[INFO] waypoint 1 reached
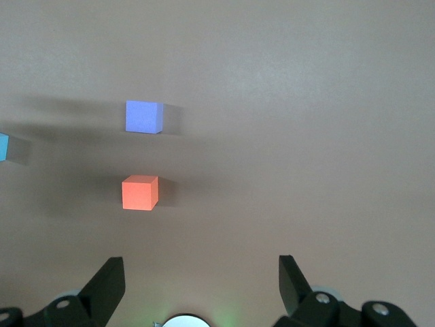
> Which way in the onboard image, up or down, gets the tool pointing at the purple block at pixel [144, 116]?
up
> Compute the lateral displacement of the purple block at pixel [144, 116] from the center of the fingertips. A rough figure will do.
0.13 m left
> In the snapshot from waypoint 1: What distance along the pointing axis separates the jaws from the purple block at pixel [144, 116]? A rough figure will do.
0.36 m
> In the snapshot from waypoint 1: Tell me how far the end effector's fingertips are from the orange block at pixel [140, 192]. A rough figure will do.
0.41 m
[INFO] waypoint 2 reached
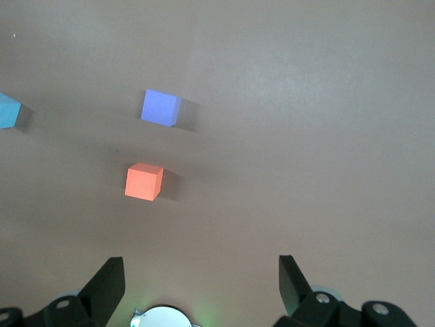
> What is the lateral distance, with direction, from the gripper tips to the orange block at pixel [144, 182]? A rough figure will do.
0.14 m left
